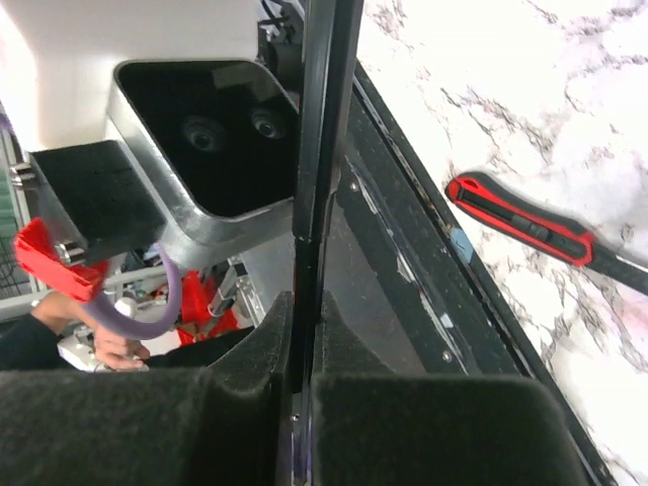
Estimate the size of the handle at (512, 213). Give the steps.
Physical span ≈ 13.9 cm
Opposite edges: (451, 181), (593, 256)
Apparent span = √((593 − 451)² + (256 − 181)²) = 161 px
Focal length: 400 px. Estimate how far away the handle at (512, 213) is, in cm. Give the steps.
Depth = focal length × physical span ÷ apparent span = 400 × 13.9 ÷ 161 = 34.5 cm
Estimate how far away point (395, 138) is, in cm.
46.3
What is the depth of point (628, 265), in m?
0.288
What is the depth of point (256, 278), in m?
0.861
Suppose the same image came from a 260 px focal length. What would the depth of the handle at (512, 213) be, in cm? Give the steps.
Depth = focal length × physical span ÷ apparent span = 260 × 13.9 ÷ 161 = 22.4 cm
